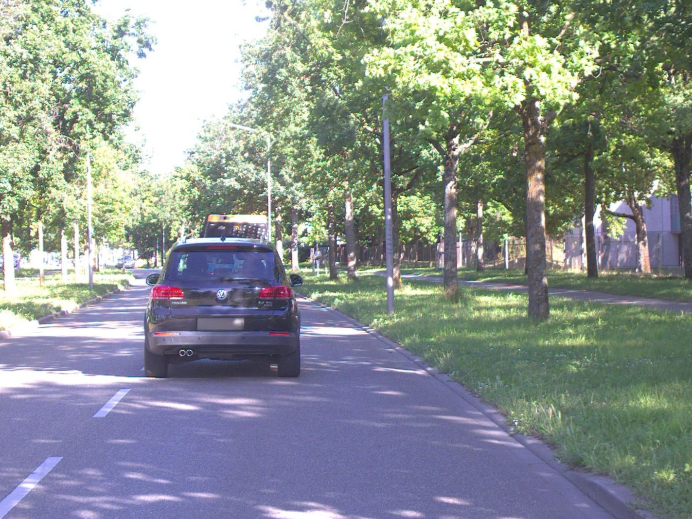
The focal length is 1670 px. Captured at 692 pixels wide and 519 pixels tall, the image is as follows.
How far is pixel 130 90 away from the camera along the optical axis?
55.8 meters

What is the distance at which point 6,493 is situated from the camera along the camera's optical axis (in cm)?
1056

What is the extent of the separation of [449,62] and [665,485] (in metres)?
15.1

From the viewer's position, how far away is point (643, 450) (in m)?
11.1

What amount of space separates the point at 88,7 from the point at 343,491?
48.2m

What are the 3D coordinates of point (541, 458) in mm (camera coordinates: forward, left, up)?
(12415, -1450, -1475)

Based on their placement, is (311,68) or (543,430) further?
(311,68)

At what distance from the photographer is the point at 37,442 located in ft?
44.6

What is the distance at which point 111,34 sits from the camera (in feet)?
198

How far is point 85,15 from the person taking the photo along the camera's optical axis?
57.7 meters

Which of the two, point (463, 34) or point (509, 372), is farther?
point (463, 34)

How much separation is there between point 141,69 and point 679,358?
130 ft

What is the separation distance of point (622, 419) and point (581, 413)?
49.3 inches

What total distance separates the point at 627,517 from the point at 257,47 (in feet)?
136

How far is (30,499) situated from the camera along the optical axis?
10215 mm

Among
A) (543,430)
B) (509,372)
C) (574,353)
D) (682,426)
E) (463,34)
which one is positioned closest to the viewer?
(682,426)

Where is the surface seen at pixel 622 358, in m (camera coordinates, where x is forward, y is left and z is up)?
(20.25, -3.35, -1.19)

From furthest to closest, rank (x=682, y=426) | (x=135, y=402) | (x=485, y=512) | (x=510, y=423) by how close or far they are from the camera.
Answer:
(x=135, y=402) > (x=510, y=423) > (x=682, y=426) > (x=485, y=512)

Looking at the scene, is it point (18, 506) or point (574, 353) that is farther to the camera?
point (574, 353)

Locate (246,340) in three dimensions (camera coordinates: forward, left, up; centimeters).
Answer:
(1843, 110, -89)

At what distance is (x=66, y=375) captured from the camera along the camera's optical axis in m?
21.1

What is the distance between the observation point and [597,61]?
25.8 meters

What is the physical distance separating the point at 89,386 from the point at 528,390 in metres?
5.27
